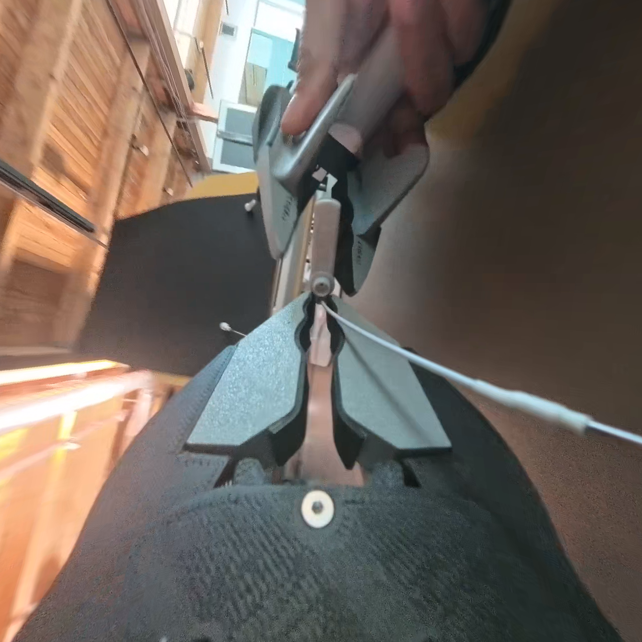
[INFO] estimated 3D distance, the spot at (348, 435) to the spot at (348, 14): 7 inches
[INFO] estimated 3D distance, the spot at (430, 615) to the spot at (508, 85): 8 inches
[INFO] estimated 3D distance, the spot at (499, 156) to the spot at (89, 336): 26 inches
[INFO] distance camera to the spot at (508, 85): 6 inches
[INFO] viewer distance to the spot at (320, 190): 12 inches
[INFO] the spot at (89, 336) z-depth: 20 inches
